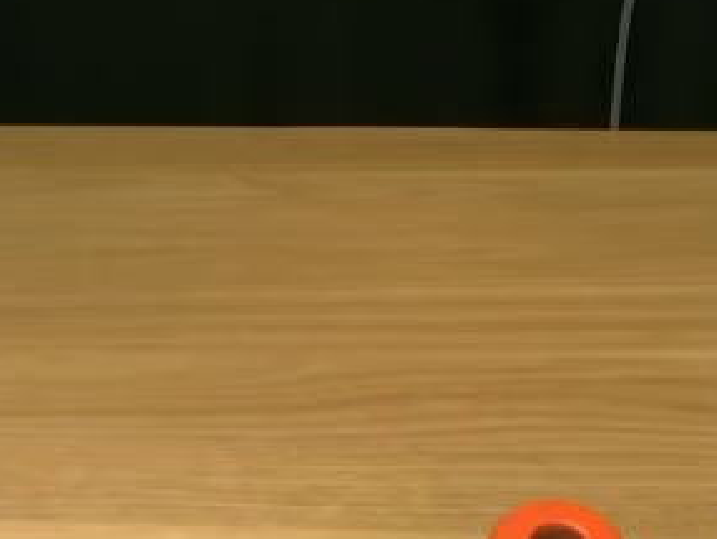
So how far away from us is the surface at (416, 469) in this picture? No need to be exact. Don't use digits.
fourteen inches
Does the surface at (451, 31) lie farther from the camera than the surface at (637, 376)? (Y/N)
Y
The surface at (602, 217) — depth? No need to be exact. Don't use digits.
twenty inches
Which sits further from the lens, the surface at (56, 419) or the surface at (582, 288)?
the surface at (582, 288)
